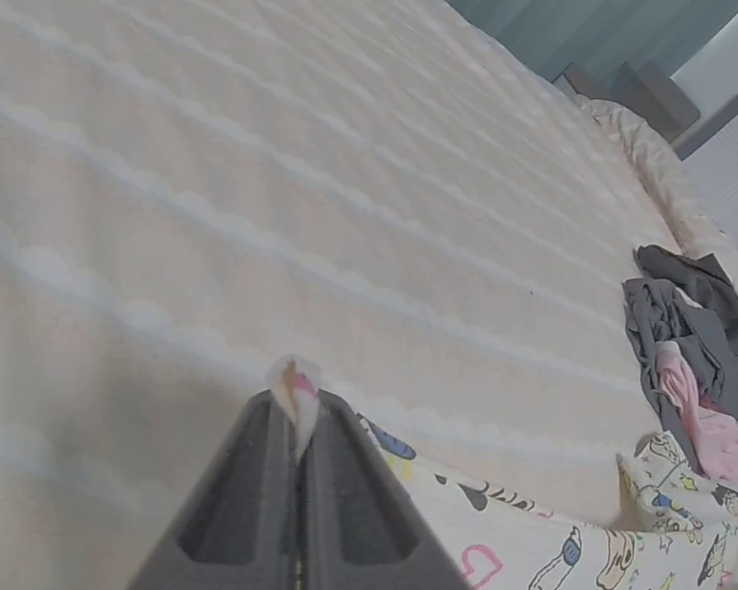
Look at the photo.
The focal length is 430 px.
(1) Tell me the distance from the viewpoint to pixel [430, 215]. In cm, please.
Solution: I'd estimate 37.7 centimeters.
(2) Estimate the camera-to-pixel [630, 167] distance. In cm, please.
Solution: The depth is 101.4 centimeters.
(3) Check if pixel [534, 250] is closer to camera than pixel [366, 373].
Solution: Nope
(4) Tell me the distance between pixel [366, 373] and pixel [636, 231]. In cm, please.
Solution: Approximately 72.4 centimeters.
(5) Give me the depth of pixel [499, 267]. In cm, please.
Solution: It's 40.5 centimeters away.
